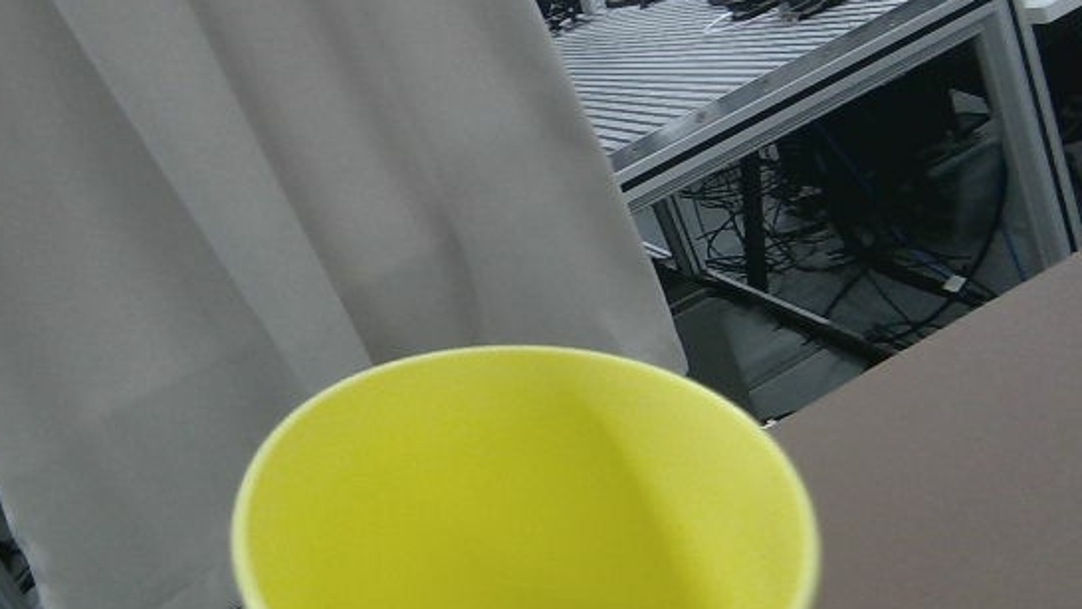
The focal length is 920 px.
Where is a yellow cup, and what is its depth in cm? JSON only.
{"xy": [480, 526], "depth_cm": 15.6}
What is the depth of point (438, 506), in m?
0.153
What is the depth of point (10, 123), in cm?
84.9
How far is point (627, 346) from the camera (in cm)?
86.0
